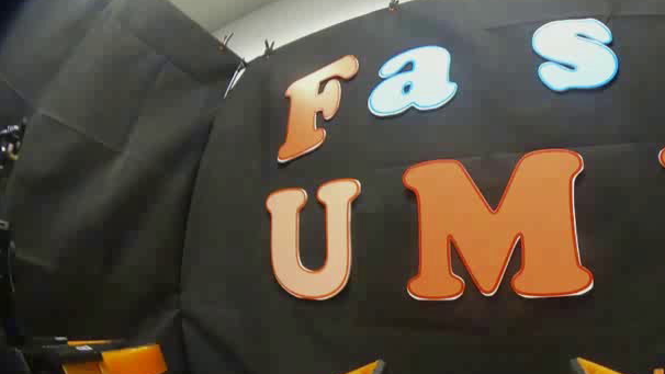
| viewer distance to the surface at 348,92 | 95.0 centimeters. |
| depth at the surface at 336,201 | 79.6 centimeters. |
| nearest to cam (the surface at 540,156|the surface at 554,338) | The surface at 554,338. |
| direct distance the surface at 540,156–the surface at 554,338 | 39.0 centimeters. |
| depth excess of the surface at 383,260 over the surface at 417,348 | 9.2 centimeters. |
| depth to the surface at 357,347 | 66.1 centimeters. |
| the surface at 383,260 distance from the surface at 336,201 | 19.5 centimeters. |
